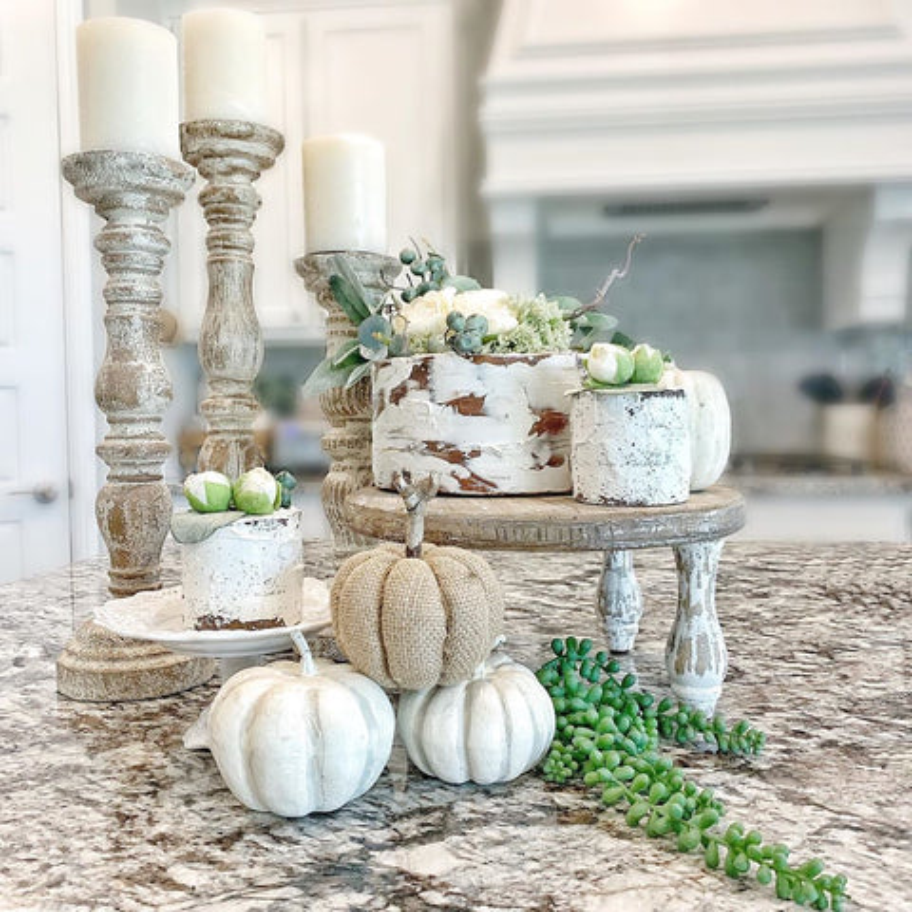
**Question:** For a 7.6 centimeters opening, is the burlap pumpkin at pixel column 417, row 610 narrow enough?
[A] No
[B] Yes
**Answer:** [A] No

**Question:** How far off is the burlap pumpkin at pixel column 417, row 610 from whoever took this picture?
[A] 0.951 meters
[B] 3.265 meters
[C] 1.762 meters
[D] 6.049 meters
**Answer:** [A] 0.951 meters

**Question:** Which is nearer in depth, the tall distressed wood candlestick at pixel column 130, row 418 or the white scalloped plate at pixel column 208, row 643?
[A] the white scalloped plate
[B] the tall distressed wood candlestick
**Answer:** [A] the white scalloped plate

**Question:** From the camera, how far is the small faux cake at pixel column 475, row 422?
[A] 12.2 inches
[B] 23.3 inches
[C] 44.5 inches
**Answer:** [C] 44.5 inches

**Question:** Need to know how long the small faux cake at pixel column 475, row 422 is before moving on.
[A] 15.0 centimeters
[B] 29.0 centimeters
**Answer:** [A] 15.0 centimeters

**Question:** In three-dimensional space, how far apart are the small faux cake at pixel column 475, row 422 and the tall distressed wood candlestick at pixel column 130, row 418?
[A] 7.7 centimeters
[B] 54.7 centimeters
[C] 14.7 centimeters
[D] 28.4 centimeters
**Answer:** [D] 28.4 centimeters

